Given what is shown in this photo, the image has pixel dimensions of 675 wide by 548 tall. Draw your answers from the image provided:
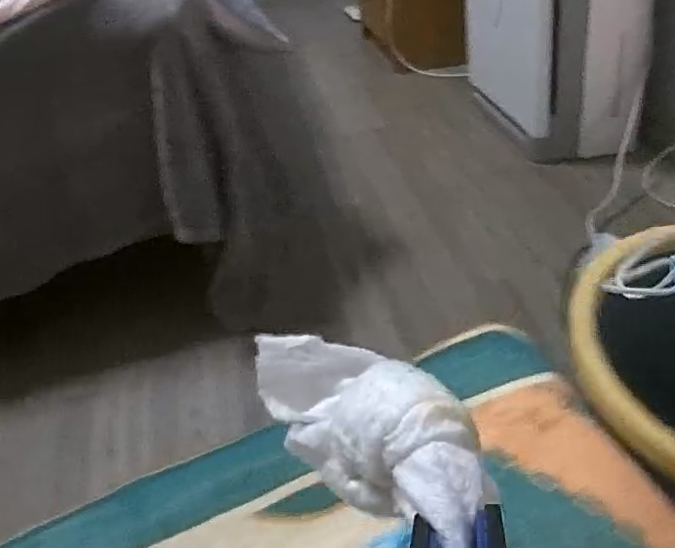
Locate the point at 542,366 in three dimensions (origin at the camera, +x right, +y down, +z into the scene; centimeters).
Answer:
(12.9, 5.7, 36.0)

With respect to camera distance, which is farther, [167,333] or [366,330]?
[167,333]

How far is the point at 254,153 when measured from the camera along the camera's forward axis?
78.5 centimetres

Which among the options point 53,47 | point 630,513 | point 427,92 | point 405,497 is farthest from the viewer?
point 427,92

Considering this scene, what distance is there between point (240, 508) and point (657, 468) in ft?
0.759

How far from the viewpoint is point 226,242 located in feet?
2.472

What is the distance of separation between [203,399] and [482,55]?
900mm

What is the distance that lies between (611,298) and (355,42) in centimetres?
170.8

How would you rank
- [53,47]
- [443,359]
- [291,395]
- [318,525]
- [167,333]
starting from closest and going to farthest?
1. [291,395]
2. [318,525]
3. [443,359]
4. [53,47]
5. [167,333]

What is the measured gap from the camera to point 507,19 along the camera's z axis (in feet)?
3.354

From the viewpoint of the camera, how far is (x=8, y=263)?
72.6 centimetres

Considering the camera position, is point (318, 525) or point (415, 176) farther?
point (415, 176)

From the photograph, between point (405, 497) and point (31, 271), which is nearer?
point (405, 497)

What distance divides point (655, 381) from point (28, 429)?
2.456 ft

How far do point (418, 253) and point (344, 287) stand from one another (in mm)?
124

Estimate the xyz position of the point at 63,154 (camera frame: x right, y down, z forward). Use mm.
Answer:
(-336, -155, 672)

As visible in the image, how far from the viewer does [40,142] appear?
66.2cm

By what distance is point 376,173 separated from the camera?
1.098 metres

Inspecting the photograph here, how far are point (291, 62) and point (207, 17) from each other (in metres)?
1.166

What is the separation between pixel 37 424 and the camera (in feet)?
2.381

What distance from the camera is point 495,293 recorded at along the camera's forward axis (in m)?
0.773

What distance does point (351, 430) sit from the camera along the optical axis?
14.4 cm

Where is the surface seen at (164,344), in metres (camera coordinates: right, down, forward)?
(-0.241, 0.089, 0.805)
